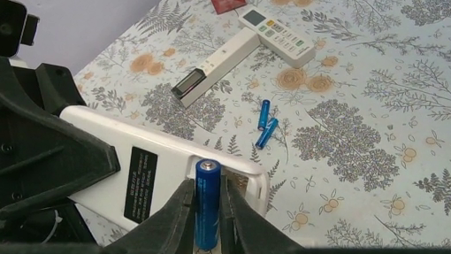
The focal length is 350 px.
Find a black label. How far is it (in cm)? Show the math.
Position in the image: (144, 161)
Edges: (135, 221), (145, 151)
Size in pixels = sqrt((145 - 135)^2 + (221 - 151)^2) = 71 px
True size ≈ 3.5 cm
Distance = focal length * true size / size in pixels = 350 * 3.5 / 71 = 17.3 cm
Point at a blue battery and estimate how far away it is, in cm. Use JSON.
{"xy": [207, 170], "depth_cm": 13.7}
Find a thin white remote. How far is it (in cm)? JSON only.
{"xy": [292, 47], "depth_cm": 47.3}
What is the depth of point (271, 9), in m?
0.563
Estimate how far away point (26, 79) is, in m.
0.233
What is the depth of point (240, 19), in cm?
54.6
